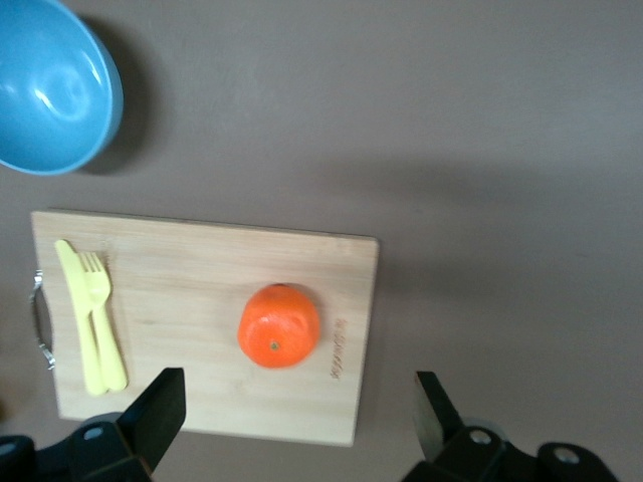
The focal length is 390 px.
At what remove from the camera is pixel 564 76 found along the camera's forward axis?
1.101 feet

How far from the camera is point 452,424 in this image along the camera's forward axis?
0.379 ft

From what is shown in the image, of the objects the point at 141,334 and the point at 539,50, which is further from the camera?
the point at 141,334

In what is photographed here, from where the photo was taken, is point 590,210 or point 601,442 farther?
point 601,442

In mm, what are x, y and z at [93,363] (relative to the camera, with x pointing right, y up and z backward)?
(-241, -123, -404)

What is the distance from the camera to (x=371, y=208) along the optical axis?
0.37m

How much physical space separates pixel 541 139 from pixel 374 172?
0.503ft

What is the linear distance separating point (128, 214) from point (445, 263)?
12.39 inches

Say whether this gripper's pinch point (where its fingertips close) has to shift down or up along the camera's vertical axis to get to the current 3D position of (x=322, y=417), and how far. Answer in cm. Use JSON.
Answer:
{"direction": "down", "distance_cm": 12.6}

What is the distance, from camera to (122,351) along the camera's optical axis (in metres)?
0.41

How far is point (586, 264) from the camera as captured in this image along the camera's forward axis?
1.256 ft

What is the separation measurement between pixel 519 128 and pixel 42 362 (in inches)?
21.51

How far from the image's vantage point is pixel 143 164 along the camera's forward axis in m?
0.36

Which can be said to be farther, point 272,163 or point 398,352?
point 398,352

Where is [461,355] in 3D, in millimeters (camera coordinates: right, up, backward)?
(146, -118, -413)

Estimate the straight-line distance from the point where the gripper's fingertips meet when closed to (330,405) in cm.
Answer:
27.9

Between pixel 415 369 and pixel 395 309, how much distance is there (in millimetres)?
74

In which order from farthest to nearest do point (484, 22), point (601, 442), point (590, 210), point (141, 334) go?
point (601, 442) → point (141, 334) → point (590, 210) → point (484, 22)

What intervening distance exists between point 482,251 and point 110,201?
0.37 meters

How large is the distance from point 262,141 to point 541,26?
25.7cm

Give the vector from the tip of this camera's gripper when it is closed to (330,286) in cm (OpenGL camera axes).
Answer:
(1.6, 2.2, -21.6)

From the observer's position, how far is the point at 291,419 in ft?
1.40

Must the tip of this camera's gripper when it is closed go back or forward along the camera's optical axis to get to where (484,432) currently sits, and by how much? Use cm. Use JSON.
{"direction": "back", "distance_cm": 5.9}

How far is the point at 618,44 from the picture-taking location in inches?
12.91

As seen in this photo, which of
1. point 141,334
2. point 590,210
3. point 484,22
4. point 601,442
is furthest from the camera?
point 601,442

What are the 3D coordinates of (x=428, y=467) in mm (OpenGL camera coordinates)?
(23, -50, -87)

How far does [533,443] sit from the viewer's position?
0.44 meters
